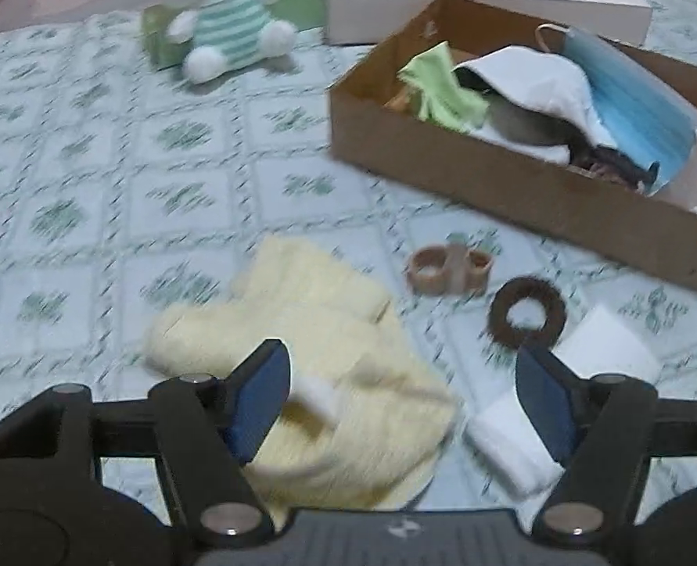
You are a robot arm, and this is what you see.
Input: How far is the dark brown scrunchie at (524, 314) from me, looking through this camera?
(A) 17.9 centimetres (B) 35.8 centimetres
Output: (B) 35.8 centimetres
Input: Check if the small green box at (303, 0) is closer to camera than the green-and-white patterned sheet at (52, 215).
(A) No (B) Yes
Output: (A) No
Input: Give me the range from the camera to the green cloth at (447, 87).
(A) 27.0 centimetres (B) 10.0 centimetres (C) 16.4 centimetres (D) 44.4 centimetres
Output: (D) 44.4 centimetres
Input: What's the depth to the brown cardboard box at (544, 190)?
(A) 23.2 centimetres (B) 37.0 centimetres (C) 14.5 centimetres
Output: (B) 37.0 centimetres
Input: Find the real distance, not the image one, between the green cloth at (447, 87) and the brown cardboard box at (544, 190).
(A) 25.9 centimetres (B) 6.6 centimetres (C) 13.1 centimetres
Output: (C) 13.1 centimetres
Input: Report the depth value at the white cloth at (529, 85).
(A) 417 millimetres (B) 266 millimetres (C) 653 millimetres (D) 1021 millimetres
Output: (A) 417 millimetres
